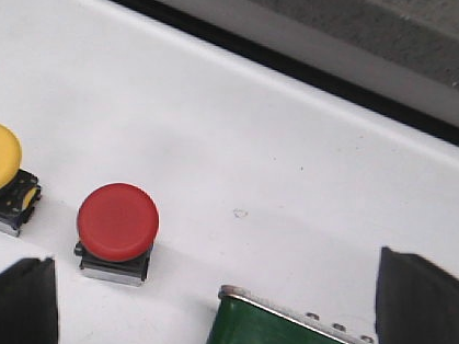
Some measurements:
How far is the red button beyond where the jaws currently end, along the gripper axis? 13.4 cm
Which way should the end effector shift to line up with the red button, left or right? left
